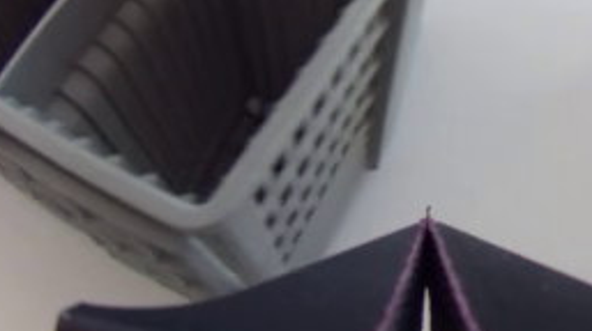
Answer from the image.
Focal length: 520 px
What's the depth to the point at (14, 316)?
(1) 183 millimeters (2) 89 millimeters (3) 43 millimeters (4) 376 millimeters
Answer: 1
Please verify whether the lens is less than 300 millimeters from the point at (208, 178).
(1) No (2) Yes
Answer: 2
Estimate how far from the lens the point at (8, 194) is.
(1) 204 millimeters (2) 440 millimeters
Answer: 1
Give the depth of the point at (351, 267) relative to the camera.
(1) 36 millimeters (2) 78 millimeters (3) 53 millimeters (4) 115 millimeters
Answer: 2
